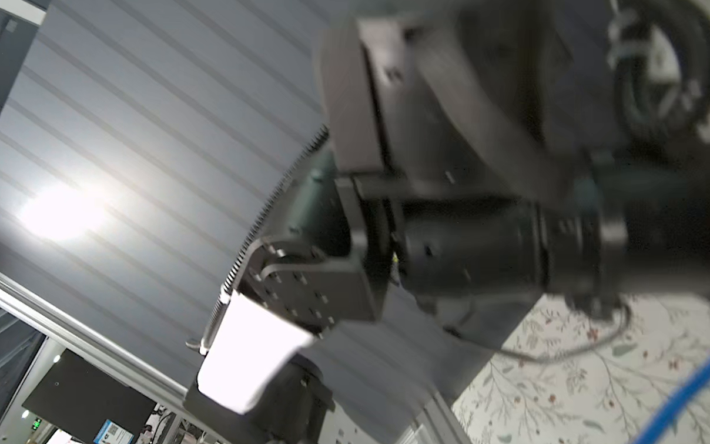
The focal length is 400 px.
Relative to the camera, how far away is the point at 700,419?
47.2 centimetres

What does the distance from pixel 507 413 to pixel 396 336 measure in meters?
0.214

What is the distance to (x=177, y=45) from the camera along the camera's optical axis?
2.018ft

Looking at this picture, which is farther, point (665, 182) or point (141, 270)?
point (141, 270)

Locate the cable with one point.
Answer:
(663,416)

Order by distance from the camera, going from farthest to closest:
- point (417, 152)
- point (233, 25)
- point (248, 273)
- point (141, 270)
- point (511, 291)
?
point (141, 270)
point (233, 25)
point (248, 273)
point (511, 291)
point (417, 152)

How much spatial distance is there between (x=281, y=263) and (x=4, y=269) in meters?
0.753

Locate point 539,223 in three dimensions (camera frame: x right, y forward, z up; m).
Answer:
(0.064, 0.155, -0.001)

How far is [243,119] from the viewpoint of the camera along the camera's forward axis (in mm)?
653

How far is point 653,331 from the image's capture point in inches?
22.28

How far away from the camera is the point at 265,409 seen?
0.353 metres

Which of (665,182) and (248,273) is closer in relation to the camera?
(665,182)

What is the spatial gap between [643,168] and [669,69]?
3.0 cm

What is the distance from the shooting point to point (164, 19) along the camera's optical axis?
0.604 metres

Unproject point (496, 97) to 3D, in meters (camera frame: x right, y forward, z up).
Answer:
(0.037, 0.119, 0.032)

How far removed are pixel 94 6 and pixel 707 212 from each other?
752 millimetres

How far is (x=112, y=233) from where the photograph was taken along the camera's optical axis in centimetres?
64.7

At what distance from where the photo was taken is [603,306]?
0.164m
